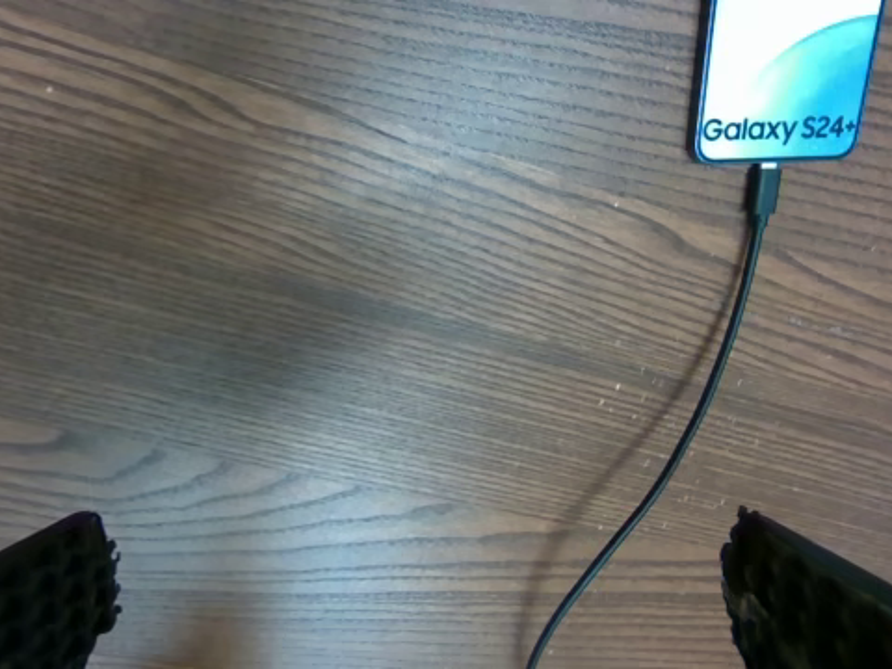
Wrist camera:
To bring the jaws onto the phone vertically in the wrist view, the gripper should travel 6.9 cm up.
The lateral offset of the phone from the gripper fingertips is 15.8 cm to the right.
From where the picture was taken, the phone is about 24.5 cm away.
